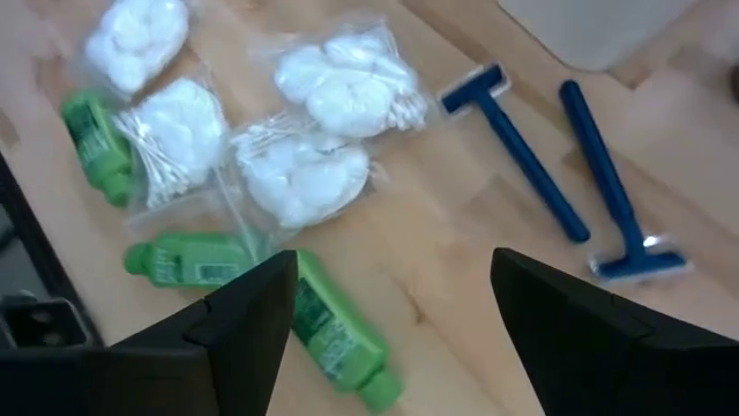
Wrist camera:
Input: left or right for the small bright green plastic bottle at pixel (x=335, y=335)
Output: left
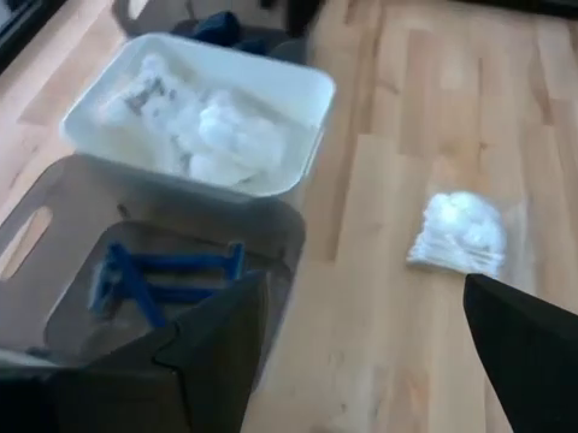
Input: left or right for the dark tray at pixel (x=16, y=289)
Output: left
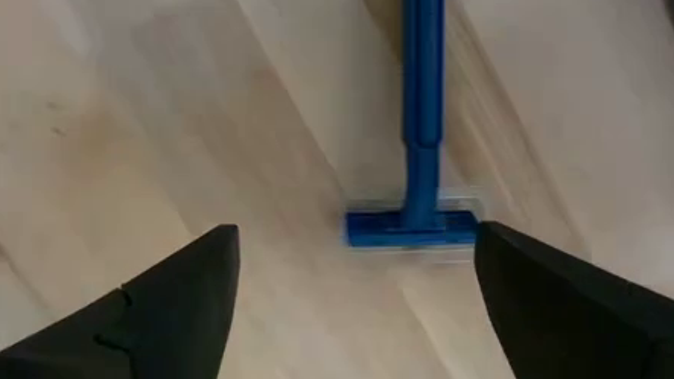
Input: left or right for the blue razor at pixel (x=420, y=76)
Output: right
